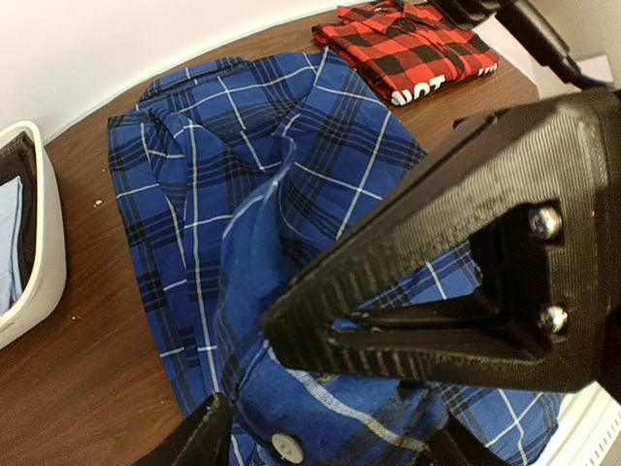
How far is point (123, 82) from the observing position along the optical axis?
16.42 inches

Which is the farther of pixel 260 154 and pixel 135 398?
pixel 260 154

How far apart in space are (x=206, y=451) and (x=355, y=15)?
23.23 inches

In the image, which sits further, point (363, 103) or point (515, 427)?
point (363, 103)

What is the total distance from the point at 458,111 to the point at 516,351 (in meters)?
0.46

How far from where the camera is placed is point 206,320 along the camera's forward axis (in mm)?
282

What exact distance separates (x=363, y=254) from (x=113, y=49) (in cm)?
52.5

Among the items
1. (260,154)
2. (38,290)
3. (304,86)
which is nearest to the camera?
(38,290)

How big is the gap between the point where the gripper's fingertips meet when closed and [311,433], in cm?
1.7

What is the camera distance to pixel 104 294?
0.30 meters

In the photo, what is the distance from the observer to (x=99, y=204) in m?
0.34

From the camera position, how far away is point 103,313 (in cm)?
29.0

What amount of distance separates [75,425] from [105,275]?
171 millimetres

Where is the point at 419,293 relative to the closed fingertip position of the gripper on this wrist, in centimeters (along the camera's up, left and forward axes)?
(0.3, -9.7, 21.3)

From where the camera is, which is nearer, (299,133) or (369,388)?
(369,388)

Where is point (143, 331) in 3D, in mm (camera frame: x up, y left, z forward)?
(-89, 176, 288)

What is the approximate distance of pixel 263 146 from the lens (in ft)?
1.23

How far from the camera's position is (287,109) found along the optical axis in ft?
1.26

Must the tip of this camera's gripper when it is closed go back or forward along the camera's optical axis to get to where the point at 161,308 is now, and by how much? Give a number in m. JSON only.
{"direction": "forward", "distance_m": 0.194}

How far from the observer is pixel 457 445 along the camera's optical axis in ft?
0.20

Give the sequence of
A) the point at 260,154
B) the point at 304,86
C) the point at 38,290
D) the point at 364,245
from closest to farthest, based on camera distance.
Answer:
the point at 364,245 < the point at 38,290 < the point at 260,154 < the point at 304,86

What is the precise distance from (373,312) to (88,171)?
43.2 centimetres

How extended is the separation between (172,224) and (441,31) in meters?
0.53

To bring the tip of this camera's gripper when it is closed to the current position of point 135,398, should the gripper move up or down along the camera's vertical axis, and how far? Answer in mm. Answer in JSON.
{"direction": "down", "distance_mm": 99}

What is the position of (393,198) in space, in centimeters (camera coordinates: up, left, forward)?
(1.0, -1.7, 7.2)

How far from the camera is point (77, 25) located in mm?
295

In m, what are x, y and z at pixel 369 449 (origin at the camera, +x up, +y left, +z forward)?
(-0.050, -0.012, 0.068)
